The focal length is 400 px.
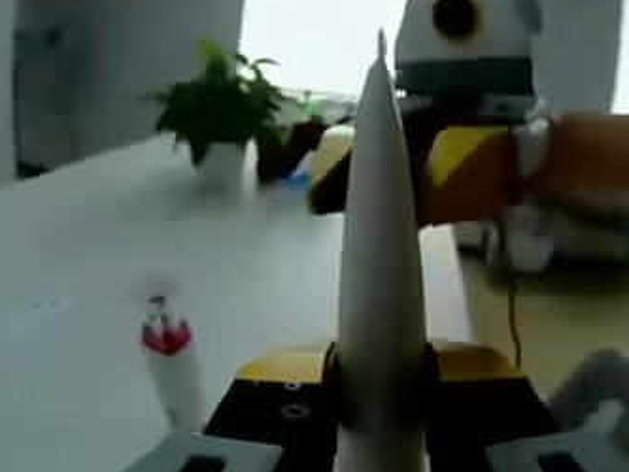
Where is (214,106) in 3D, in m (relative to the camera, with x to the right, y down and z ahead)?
(-0.253, -0.309, 0.930)

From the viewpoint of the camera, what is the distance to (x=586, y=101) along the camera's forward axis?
1873 mm

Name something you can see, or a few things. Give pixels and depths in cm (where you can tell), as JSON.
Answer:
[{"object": "potted plant", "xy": [218, 108], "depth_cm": 93.2}, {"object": "white tapered tube", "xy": [380, 274], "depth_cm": 9.6}, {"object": "white table", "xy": [6, 331]}, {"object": "red cap", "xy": [169, 350], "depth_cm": 30.3}]

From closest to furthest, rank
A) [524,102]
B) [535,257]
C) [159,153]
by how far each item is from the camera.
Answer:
1. [524,102]
2. [159,153]
3. [535,257]

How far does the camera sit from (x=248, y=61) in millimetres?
991

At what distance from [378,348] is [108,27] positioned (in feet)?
9.947

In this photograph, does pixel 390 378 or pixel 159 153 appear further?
pixel 159 153

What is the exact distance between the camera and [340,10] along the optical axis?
6.740 ft

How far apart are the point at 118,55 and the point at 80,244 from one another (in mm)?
2292

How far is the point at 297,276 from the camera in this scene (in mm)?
665

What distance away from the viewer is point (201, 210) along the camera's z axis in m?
0.893

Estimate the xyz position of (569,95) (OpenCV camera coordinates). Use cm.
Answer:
(148.5, -78.6, 189.1)

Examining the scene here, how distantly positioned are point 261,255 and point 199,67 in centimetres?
203.3

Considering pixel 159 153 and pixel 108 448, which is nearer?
pixel 108 448

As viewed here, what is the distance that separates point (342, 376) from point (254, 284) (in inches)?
21.38

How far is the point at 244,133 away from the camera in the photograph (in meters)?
0.960

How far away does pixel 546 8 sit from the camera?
1.723 metres

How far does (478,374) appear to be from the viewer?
0.089 metres
